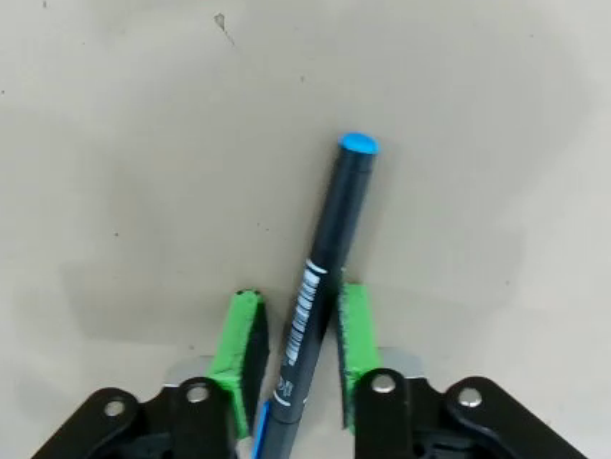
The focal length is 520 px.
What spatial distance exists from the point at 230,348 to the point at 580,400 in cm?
15.2

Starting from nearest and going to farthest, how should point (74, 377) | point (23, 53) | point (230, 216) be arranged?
point (23, 53), point (230, 216), point (74, 377)

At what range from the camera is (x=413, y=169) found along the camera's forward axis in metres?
0.131

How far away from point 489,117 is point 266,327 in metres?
0.083

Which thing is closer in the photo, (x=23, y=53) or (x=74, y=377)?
(x=23, y=53)

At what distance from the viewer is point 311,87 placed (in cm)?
11.9

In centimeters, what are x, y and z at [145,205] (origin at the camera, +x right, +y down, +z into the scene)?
(-4.1, -0.6, 13.1)

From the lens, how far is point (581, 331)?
0.166m

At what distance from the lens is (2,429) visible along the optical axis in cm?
17.6

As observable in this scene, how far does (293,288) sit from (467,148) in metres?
0.061

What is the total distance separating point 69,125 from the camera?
4.69 inches

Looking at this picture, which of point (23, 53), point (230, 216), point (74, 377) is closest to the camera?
point (23, 53)

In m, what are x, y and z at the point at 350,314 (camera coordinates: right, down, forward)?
(0.011, 0.021, 0.130)

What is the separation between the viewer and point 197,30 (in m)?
0.110

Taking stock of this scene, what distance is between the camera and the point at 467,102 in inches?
4.83

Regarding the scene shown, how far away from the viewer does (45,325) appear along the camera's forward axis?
150 millimetres

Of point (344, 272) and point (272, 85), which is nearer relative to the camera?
point (272, 85)

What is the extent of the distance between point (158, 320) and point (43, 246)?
4.0 cm

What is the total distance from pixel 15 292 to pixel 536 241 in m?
0.159

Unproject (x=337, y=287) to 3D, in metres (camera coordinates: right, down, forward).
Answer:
(0.009, 0.016, 0.143)

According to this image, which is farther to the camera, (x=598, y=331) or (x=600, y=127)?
(x=598, y=331)

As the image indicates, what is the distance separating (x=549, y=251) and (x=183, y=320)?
11.2 cm

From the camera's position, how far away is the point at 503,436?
0.087 metres
